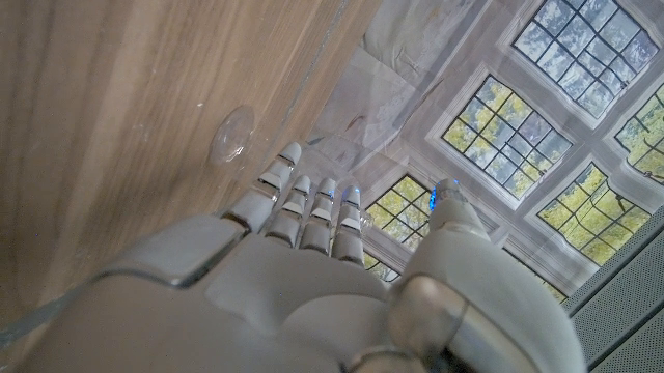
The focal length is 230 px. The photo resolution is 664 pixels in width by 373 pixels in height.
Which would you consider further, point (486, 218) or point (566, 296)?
point (566, 296)

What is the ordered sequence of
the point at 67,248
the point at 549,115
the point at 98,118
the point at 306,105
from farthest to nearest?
the point at 549,115 → the point at 306,105 → the point at 67,248 → the point at 98,118

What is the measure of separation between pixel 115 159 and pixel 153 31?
67 millimetres

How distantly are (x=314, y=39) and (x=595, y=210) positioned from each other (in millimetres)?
859

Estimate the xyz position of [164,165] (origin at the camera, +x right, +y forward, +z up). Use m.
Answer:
(-0.125, 0.167, 0.020)

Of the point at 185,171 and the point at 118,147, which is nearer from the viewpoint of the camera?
the point at 118,147

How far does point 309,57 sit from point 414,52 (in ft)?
1.17

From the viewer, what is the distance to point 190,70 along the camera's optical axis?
5.61 inches

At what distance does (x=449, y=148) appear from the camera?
589 mm

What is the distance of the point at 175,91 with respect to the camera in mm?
141

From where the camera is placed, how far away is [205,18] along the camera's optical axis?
0.13 m

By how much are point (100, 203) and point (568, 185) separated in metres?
0.87

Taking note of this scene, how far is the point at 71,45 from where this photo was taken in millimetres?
86

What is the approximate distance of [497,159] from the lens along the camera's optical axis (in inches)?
22.97

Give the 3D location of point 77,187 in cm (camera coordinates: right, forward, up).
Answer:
(-13.2, 11.8, 0.3)

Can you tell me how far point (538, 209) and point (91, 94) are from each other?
2.750 ft

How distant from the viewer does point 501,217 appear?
24.75 inches

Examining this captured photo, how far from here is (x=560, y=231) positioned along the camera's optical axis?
63.5 cm

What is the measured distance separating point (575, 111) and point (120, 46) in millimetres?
805

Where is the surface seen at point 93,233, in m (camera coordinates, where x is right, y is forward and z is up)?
(-0.150, 0.143, -0.023)

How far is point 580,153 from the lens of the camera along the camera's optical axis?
0.57 metres

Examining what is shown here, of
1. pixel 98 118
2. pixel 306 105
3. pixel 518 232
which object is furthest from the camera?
pixel 518 232

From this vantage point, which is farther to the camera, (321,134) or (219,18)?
(321,134)
